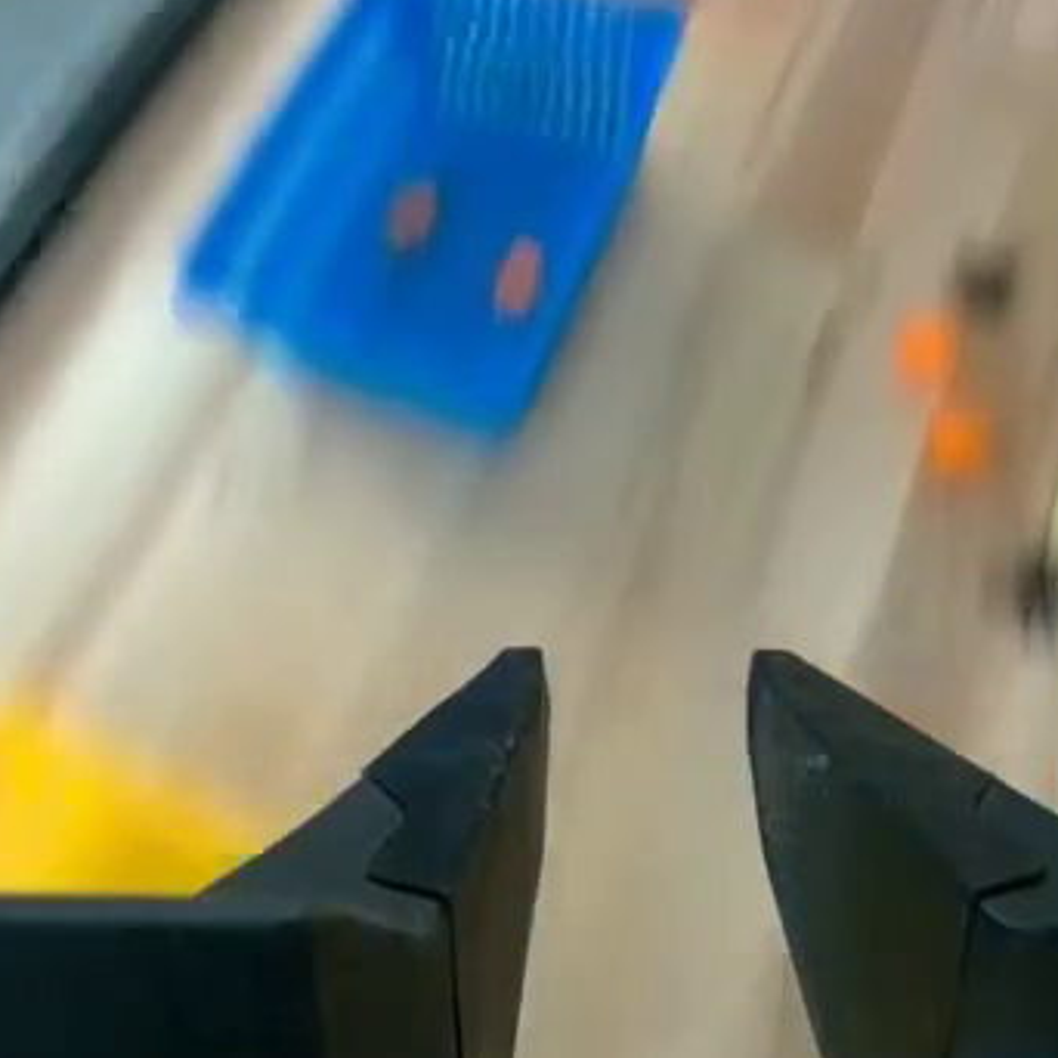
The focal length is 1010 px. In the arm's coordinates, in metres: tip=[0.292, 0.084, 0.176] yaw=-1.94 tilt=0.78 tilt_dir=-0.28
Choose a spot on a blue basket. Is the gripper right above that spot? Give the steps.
Blue basket: at (481, 81)
Going straight down, the gripper lands at: (662, 874)
Error right in the picture ≈ -0.056 m
Error up in the picture ≈ 0.276 m
Picture right, in the arm's axes = (cos(yaw), sin(yaw)) = (cos(-1.94), sin(-1.94)) = (-0.361, -0.933)
Picture up, in the arm's axes = (-sin(yaw), cos(yaw)) = (0.933, -0.361)
Move = error right * picture right + error up * picture up = -0.056 * (-0.361, -0.933) + 0.276 * (0.933, -0.361) = (0.278, -0.047) m
Goal = tip + move = (0.292, 0.084) + (0.278, -0.047) = (0.570, 0.037) m
Distance to move = sqrt(0.278^2 + (-0.047)^2) = 0.282 m
Lined up (within 0.02 m)? 0.282 >= 0.02, so no
